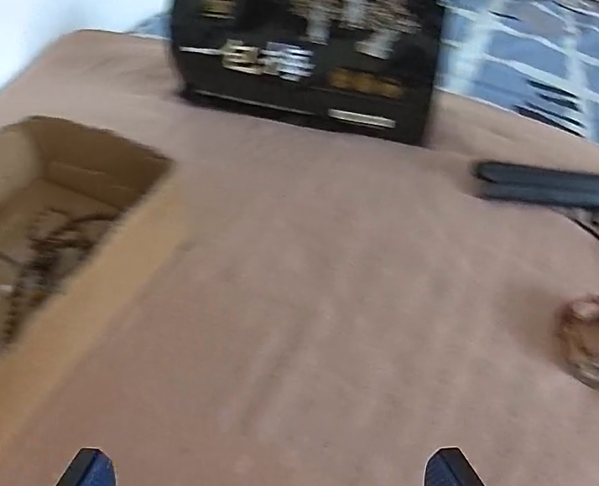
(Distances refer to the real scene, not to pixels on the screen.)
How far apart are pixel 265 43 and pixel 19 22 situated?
334 millimetres

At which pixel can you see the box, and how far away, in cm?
[113,266], 26.5 cm

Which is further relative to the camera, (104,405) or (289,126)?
(289,126)

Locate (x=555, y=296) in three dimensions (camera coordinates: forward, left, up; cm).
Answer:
(31.2, -17.0, -3.0)

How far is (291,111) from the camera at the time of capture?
43.8 centimetres

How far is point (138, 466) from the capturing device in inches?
8.98

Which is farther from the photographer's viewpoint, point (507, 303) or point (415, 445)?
point (507, 303)

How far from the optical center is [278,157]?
409 millimetres

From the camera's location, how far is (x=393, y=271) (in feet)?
1.060

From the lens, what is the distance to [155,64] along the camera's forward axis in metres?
0.530

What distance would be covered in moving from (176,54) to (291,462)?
357mm

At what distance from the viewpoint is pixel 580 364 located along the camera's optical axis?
26.6cm

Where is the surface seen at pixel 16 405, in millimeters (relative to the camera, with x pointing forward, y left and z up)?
(223, 143, -79)

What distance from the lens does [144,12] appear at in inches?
27.72

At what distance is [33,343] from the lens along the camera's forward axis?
0.721 ft

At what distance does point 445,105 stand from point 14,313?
1.323ft

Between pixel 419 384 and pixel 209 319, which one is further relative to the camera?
pixel 209 319
